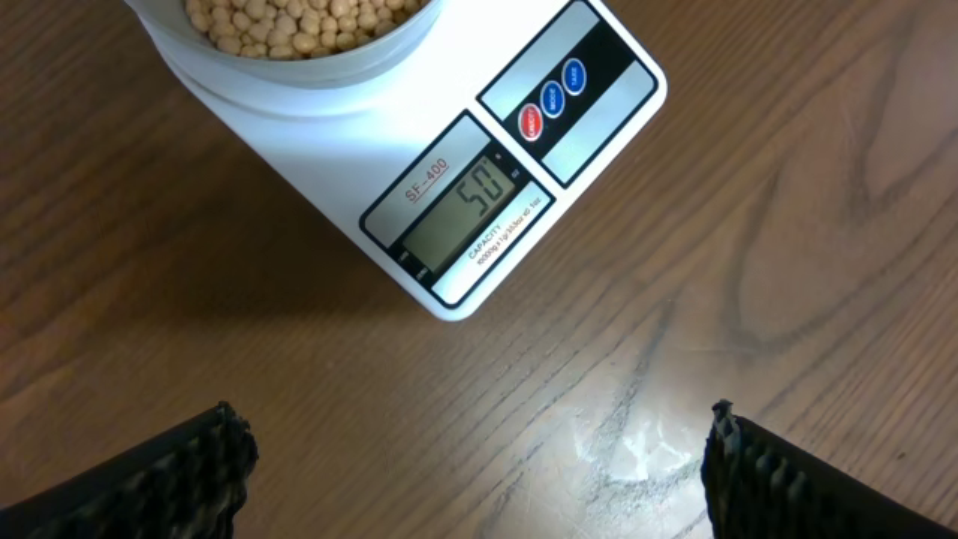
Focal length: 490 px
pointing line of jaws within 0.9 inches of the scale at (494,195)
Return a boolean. True
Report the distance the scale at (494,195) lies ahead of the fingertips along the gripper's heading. 13.2 centimetres forward.
